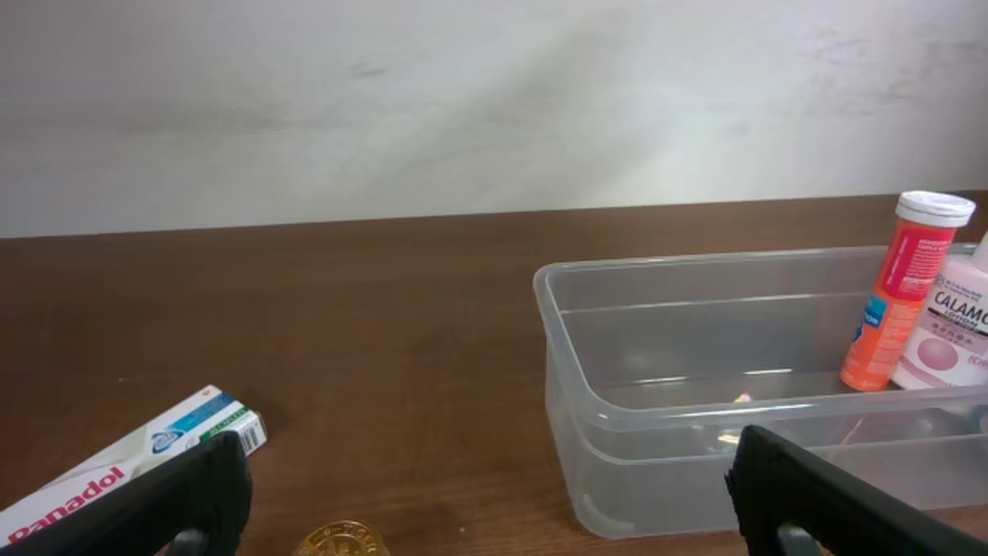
**If grasping right here misses the white ribbed cap @ (934,209), should the retry be further to the right or left in the camera view?**
right

**If this photo were printed as a transparency, would the white ribbed cap @ (934,209) appear on the right or left when viewed face-up?**
right

